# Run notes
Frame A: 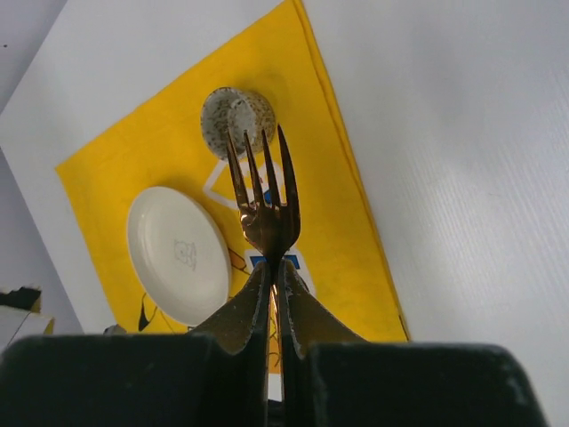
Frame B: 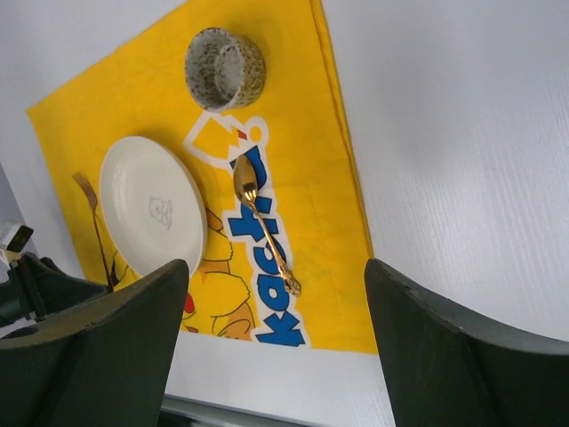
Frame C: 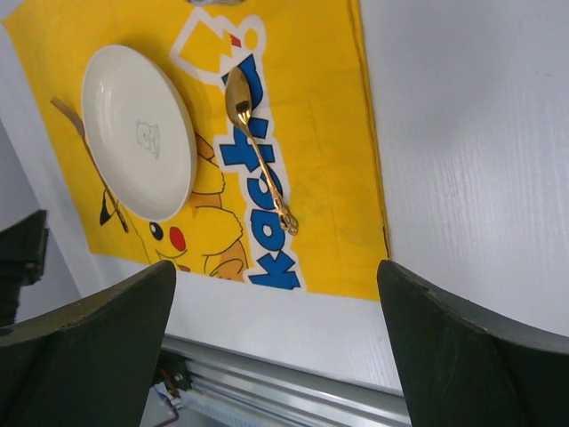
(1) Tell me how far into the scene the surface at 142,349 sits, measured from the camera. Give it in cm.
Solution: approximately 11 centimeters
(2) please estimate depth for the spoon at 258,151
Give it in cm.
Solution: approximately 32 centimeters
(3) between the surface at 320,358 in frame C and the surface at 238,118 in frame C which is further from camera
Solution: the surface at 320,358 in frame C
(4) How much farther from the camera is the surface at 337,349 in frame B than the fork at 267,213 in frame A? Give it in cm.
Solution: 23 centimeters
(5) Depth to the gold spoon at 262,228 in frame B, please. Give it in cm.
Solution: approximately 38 centimeters
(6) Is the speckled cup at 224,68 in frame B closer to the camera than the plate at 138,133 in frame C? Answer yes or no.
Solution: yes
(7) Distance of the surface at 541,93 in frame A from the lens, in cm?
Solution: approximately 24 centimeters
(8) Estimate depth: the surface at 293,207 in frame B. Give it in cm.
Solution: approximately 35 centimeters
